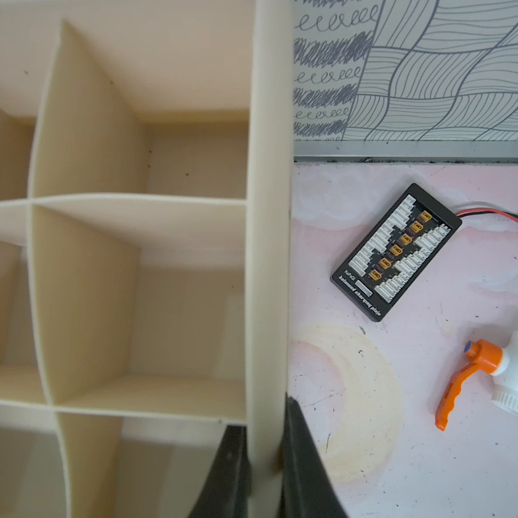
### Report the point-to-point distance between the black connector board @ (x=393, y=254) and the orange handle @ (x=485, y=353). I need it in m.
0.12m

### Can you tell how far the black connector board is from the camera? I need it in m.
0.32m

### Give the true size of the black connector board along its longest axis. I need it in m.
0.14m

